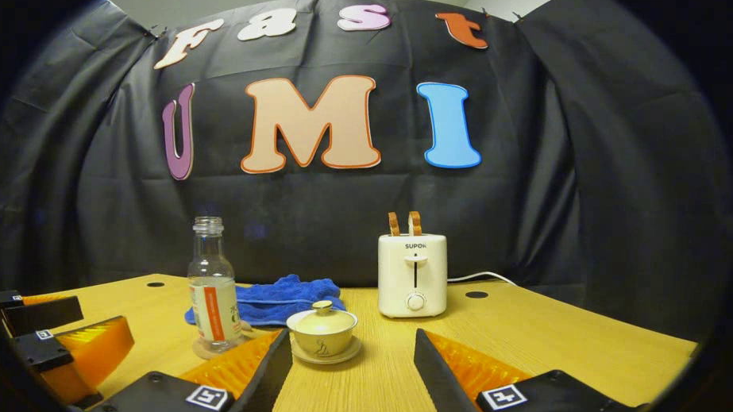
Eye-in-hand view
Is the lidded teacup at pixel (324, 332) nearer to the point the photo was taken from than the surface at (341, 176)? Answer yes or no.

yes

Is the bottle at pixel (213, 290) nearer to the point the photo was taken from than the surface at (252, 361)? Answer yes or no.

no

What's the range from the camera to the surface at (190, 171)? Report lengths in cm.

58.7 cm

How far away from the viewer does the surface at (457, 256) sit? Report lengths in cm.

65.6 cm

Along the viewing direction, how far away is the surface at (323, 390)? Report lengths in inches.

7.7 in

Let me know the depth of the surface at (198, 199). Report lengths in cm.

63.6 cm

